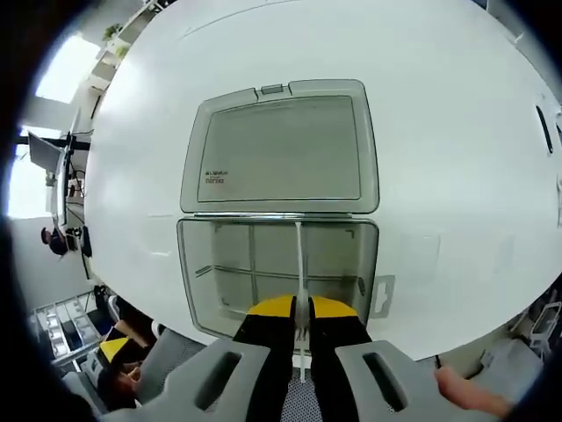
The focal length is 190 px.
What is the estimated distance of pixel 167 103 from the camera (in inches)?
7.73

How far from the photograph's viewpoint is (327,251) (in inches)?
6.46

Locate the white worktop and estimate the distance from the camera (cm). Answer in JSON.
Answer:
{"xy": [439, 158], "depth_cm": 13.9}

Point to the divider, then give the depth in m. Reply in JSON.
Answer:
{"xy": [299, 264], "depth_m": 0.168}

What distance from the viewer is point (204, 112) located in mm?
154

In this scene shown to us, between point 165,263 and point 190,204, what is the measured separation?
0.425 feet

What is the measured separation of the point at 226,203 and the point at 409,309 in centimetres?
20.9

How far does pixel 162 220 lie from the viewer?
20.0cm

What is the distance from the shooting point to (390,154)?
0.150 m

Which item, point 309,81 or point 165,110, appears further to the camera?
point 165,110

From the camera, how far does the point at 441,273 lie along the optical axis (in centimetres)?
14.3

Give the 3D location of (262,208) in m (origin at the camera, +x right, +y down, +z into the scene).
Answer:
(-0.025, -0.004, 0.140)

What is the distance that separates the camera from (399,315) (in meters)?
0.153

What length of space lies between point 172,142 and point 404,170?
0.903ft

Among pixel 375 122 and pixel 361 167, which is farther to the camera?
pixel 375 122

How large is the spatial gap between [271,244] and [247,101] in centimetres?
14.0

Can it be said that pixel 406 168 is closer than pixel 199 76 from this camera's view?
Yes

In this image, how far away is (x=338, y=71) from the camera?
0.153 m

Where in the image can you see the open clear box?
(224, 264)

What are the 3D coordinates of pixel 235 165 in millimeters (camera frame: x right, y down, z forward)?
(-52, -41, 150)
